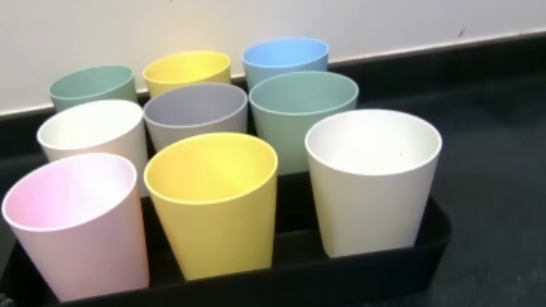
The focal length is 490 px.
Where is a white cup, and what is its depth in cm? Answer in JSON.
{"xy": [372, 146], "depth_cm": 30.1}
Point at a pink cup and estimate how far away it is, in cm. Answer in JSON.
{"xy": [72, 204], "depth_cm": 30.0}
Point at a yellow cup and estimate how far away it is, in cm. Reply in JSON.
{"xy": [212, 172], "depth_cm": 30.2}
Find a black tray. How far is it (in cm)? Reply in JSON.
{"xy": [309, 282], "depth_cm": 27.3}
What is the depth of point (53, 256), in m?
0.253
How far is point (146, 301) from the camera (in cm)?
26.8
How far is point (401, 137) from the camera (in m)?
0.290
